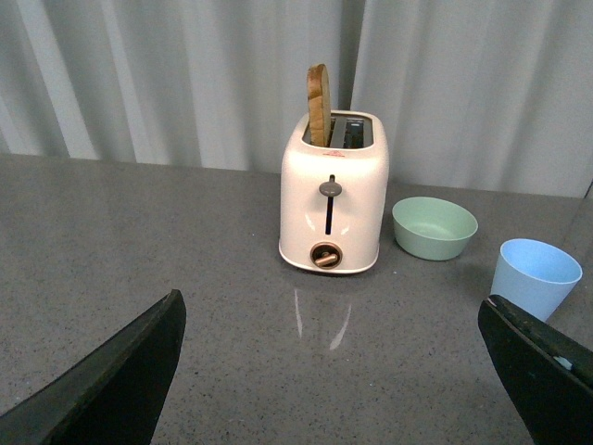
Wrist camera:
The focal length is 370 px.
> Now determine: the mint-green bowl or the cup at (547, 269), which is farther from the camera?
The mint-green bowl.
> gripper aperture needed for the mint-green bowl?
About 11.2cm across.
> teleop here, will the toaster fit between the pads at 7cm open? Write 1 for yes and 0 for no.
0
